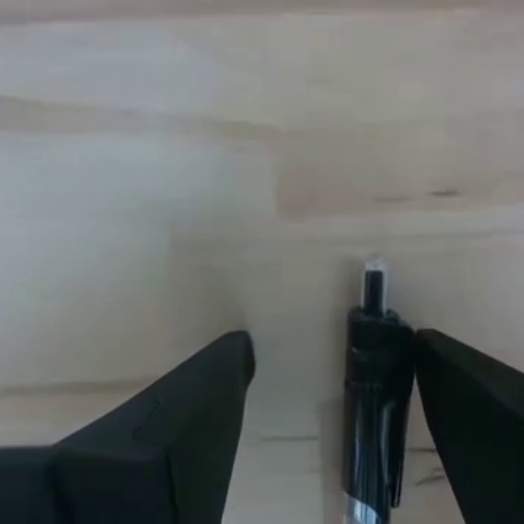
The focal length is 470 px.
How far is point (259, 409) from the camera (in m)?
0.106
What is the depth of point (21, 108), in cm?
9.3
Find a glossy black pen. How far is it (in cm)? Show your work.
Pixel: (377, 393)
Endpoints: (343, 391), (410, 393)
Span in pixels = √((410 - 343)² + (393 - 391)²) = 67 px
True span ≈ 1.5 cm
Distance from the camera = focal length · true span / span in pixels = 470 · 1.5 / 67 = 10.5 cm
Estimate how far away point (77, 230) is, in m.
0.097
